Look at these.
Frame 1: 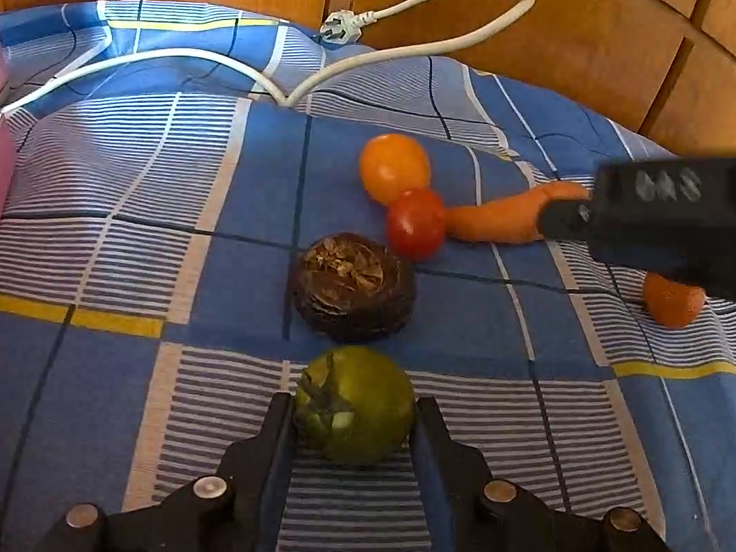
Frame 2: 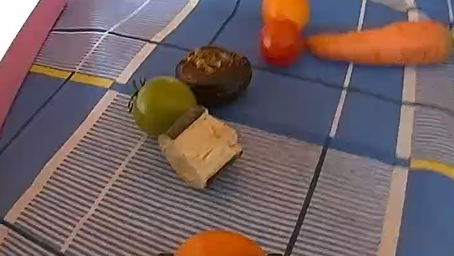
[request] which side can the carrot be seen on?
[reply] Right.
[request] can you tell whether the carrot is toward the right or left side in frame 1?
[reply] Right.
